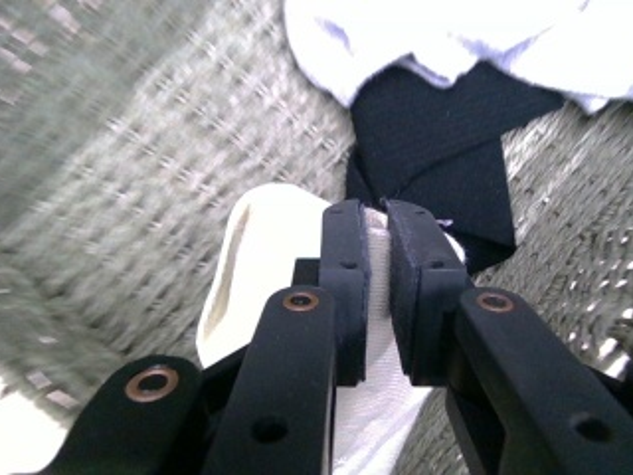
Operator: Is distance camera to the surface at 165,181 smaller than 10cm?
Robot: No
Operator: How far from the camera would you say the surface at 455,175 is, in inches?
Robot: 7.6in
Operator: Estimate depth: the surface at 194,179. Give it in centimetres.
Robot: 20.6cm
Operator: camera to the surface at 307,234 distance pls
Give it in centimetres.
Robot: 13.7cm
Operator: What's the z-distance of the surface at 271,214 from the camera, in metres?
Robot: 0.140m
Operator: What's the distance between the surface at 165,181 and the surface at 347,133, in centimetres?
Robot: 8.9cm
